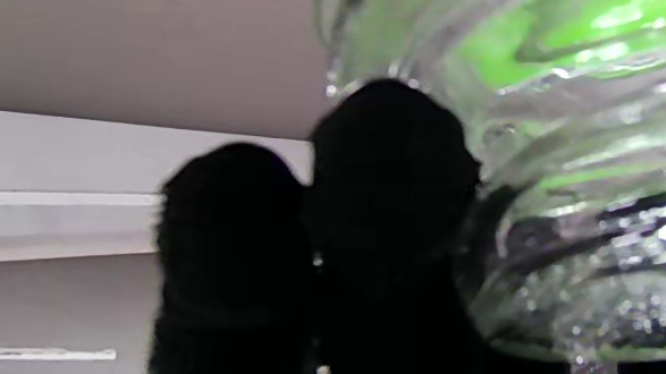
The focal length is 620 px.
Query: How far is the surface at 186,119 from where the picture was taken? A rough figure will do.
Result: Close to 53 centimeters.
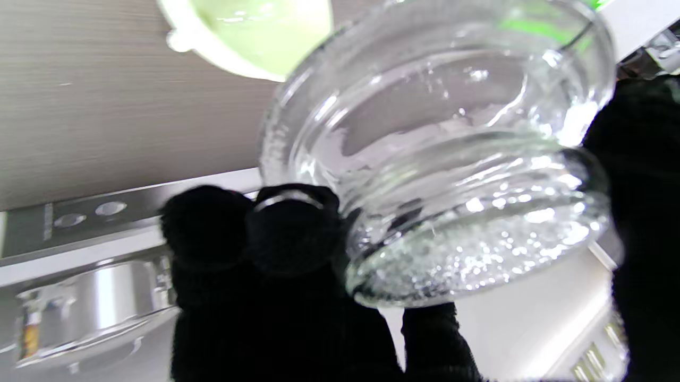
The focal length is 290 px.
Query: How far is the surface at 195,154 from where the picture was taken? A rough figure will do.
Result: Close to 39 centimeters.
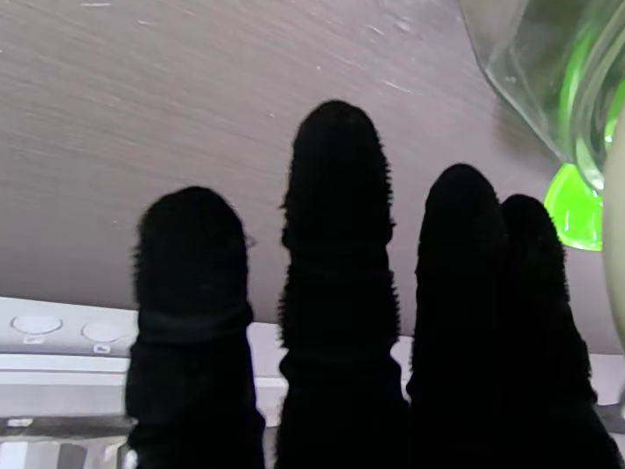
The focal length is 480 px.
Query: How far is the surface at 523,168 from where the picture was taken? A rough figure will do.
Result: Close to 32 centimeters.
